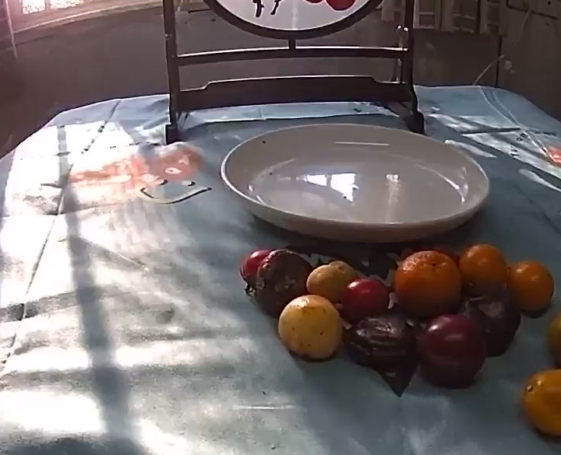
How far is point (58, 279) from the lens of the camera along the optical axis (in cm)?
35.5

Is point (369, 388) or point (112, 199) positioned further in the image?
point (112, 199)

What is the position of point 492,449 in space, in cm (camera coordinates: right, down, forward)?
(11.2, 11.2, 21.2)

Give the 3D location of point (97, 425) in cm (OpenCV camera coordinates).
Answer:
(-10.1, 10.4, 23.1)

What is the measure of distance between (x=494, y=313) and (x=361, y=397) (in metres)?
0.106

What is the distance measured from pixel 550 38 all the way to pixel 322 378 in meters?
1.475

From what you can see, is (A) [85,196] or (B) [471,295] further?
(A) [85,196]

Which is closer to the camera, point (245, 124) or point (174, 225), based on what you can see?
point (174, 225)

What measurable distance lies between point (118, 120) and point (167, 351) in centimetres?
55.2

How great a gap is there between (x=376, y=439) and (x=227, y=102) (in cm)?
56.5

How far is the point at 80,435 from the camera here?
0.717 feet

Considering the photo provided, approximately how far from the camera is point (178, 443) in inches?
8.84

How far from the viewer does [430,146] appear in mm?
522

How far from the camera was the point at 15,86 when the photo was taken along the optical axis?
1.212 meters

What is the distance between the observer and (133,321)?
312 mm

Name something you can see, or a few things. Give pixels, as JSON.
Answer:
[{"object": "empty white plate", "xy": [284, 197]}]

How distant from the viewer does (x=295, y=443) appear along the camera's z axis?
225 mm

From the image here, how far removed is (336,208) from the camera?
0.434 meters
